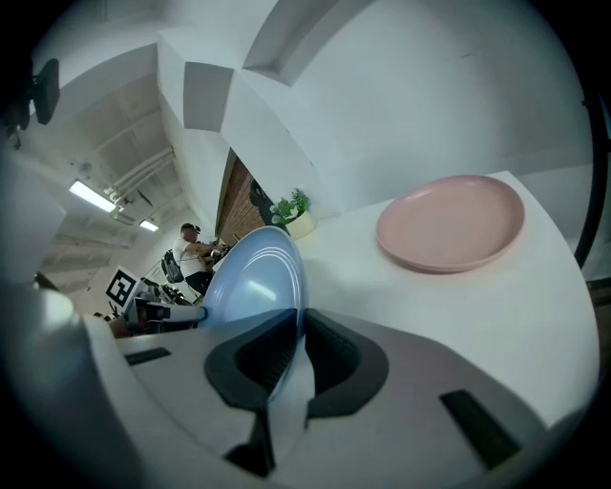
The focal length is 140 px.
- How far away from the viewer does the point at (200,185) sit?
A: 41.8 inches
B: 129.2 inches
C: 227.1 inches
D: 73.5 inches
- D
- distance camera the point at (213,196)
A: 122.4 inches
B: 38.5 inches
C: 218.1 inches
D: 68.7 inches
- D
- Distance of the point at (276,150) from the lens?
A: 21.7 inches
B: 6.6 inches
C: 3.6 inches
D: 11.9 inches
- A
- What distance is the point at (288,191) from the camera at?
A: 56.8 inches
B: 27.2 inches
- B
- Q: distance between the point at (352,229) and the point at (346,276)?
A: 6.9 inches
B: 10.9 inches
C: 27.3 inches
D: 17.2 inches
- A
